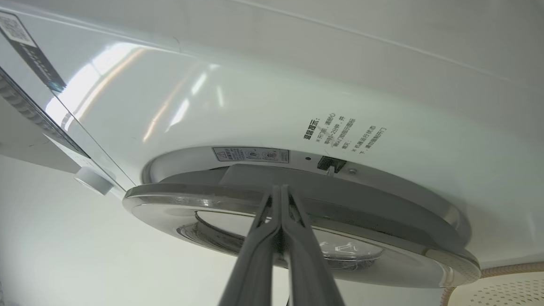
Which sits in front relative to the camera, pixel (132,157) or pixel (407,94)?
Pixel (407,94) is nearer.

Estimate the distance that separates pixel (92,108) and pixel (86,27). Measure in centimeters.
They're about 8.5 cm apart.

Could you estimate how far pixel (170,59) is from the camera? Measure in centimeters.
I'd estimate 13.1 cm.

